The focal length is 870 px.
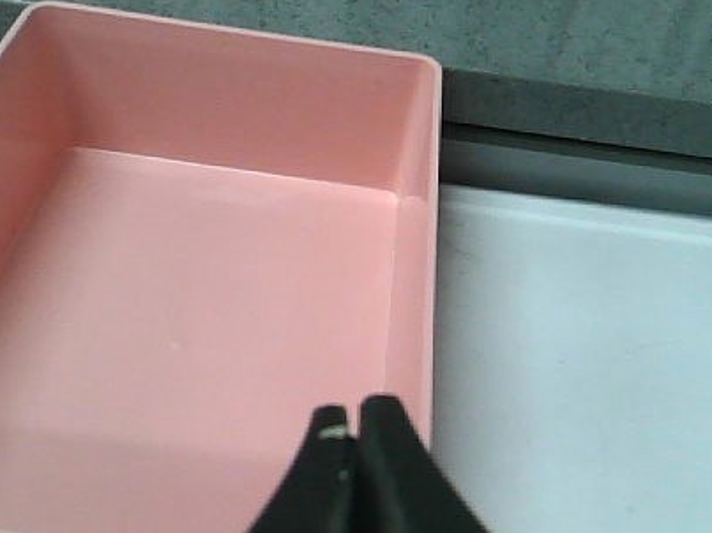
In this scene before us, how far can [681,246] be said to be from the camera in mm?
572

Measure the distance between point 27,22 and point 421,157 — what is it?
0.764ft

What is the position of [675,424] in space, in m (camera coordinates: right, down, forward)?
(0.170, 0.084, 0.469)

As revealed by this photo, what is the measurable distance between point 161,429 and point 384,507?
350mm

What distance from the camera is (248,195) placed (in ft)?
1.791

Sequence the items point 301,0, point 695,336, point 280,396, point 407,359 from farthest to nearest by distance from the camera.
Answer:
point 301,0, point 695,336, point 280,396, point 407,359

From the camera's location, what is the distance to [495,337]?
49.5 centimetres

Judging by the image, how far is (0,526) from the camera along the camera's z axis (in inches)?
14.87

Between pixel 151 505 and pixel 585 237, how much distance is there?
0.322 meters

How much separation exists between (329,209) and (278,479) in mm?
193

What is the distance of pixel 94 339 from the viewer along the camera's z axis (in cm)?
45.2

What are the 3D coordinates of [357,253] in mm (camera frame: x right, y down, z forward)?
(1, -8, 522)

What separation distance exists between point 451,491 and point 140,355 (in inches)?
14.91

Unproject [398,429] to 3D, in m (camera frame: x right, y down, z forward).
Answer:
(0.005, 0.019, 0.104)

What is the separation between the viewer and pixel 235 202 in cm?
53.9

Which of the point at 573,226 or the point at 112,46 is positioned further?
the point at 573,226

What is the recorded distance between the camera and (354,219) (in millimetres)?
543

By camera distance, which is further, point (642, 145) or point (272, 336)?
point (642, 145)

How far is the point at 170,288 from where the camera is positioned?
48.4cm

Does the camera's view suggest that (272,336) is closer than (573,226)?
Yes

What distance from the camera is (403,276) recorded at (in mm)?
459

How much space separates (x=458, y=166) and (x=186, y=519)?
0.298m

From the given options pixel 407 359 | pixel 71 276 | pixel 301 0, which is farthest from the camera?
pixel 301 0
